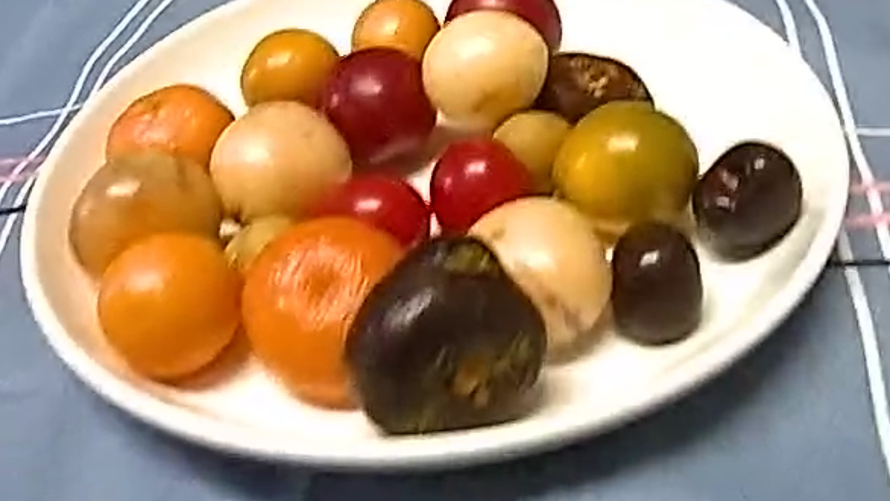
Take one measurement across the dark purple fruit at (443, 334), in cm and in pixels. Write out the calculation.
Real span ≈ 4.5 cm
Opposite edges: (346, 350), (543, 319)
Apparent span = sqrt((543 - 346)^2 + (350 - 319)^2) = 199 px
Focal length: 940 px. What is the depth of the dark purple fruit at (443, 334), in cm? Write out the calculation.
Distance from the camera = focal length * real span / apparent span = 940 * 4.5 / 199 = 21.3 cm
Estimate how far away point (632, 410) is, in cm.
20.0
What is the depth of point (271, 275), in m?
0.225
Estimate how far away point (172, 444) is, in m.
0.239
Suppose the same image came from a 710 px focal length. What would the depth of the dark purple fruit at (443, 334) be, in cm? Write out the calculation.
Distance from the camera = focal length * real span / apparent span = 710 * 4.5 / 199 = 16.1 cm
